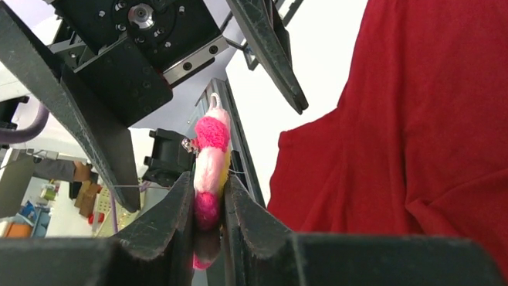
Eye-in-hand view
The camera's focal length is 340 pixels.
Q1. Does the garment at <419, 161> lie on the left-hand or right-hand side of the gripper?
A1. right

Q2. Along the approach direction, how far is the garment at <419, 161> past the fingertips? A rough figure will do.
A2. around 9 centimetres

